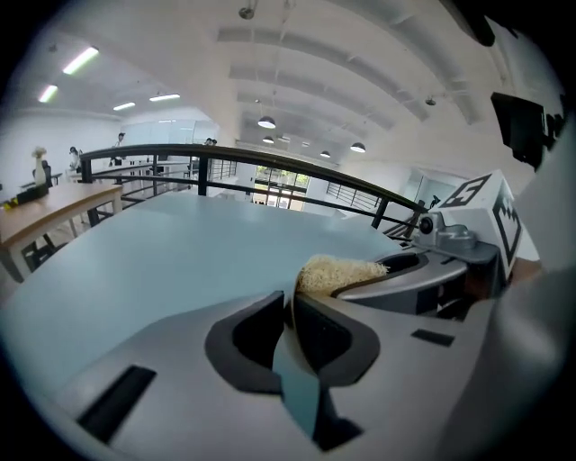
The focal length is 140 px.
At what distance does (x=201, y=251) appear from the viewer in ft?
0.804

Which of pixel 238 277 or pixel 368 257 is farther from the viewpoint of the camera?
pixel 368 257

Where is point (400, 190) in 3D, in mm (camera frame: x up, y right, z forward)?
(1166, 3502, 3432)

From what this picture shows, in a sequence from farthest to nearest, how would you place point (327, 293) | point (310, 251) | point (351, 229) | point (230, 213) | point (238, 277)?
point (351, 229) > point (230, 213) > point (310, 251) > point (238, 277) > point (327, 293)

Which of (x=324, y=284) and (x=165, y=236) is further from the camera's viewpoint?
(x=165, y=236)

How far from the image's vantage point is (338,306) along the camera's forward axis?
77 mm

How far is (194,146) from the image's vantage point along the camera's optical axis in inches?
24.46

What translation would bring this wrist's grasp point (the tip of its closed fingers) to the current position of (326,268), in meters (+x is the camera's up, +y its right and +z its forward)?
(0.017, 0.026, 0.006)

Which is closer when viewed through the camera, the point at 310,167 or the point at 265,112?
the point at 310,167

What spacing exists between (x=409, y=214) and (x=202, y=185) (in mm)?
4193

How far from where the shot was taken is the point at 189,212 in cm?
36.6

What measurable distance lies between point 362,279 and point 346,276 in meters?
0.014

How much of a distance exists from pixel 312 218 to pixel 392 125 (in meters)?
5.267

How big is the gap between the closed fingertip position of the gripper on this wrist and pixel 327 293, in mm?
28

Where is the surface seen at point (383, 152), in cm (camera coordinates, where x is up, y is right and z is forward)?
(278.2, 352.3, 402.0)

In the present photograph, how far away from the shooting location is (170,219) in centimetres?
30.5

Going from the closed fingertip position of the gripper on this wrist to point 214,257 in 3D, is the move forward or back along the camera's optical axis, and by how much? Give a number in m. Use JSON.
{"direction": "forward", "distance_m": 0.133}

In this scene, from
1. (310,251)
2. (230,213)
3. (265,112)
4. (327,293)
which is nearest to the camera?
(327,293)

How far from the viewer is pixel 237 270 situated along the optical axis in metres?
0.234

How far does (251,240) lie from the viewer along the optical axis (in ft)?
1.089

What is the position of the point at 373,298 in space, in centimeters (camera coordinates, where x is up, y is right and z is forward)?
(-4.9, 5.9, 7.8)

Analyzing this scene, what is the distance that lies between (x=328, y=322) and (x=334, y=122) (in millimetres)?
5712

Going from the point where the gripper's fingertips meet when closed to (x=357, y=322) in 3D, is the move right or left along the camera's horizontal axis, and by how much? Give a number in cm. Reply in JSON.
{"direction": "right", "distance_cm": 2.6}

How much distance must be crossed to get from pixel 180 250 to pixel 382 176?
220.36 inches

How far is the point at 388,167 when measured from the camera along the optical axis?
12.757ft

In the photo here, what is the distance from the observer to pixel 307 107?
3535 mm

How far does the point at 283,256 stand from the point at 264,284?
10.0 centimetres
